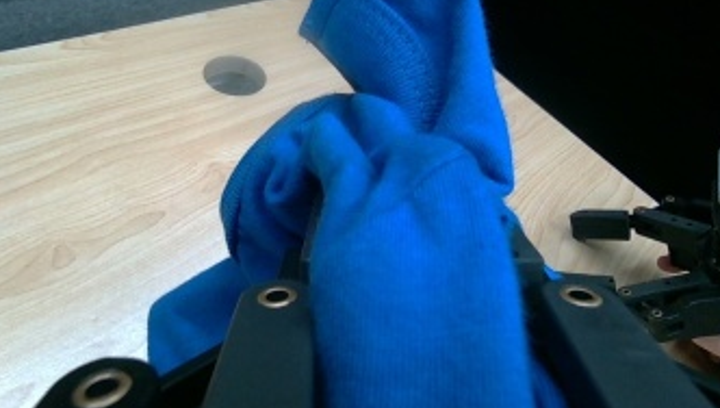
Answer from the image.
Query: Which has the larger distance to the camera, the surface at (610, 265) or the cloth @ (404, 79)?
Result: The surface at (610, 265)
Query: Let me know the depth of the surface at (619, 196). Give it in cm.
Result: About 41.5 cm
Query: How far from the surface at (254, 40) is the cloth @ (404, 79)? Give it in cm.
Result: About 34.3 cm
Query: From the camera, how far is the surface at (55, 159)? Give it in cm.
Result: About 28.7 cm
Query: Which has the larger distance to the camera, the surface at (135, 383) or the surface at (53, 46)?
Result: The surface at (53, 46)
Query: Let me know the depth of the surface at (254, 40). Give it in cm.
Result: About 41.1 cm
